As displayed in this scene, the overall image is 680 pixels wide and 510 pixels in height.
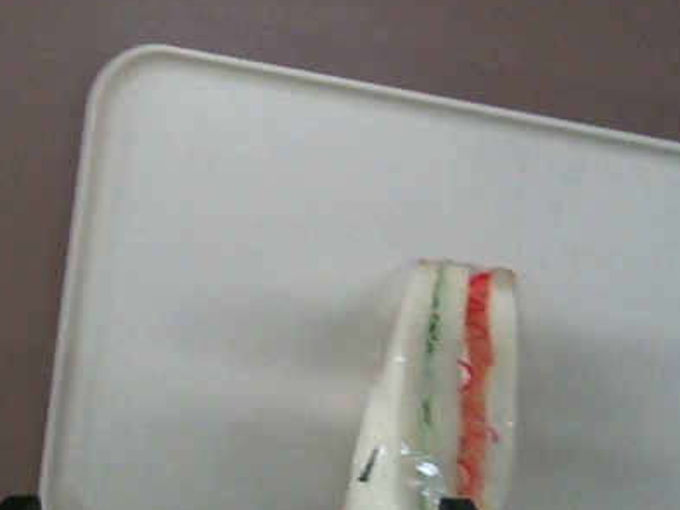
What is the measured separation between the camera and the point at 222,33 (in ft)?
1.044

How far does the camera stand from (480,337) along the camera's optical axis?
0.994 ft

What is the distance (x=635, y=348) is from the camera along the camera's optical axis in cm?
33.0

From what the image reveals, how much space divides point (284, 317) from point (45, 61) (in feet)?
0.558

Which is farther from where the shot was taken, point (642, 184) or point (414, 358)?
point (642, 184)

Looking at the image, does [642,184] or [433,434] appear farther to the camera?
[642,184]

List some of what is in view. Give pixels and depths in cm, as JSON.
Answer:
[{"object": "cream tray", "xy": [224, 303], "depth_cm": 33.2}, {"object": "wedge", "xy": [445, 410], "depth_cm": 28.6}]

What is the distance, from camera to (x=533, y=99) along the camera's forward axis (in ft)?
1.046

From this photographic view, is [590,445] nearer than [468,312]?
No

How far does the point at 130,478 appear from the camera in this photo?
13.54 inches

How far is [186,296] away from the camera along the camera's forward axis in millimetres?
332

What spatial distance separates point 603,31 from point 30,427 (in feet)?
1.127

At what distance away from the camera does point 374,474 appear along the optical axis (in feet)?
0.928

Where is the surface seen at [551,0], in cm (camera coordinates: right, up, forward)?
(9.4, 11.4, 31.4)

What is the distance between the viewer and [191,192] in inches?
12.82

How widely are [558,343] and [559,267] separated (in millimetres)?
37

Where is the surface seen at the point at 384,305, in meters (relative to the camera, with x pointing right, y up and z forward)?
(0.022, -0.025, 0.331)

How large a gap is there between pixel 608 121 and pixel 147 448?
277 mm
